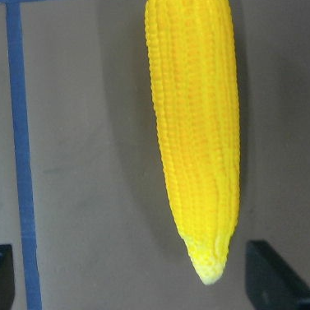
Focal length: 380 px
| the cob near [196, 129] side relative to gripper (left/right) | Right. |
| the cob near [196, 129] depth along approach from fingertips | 62 mm. |
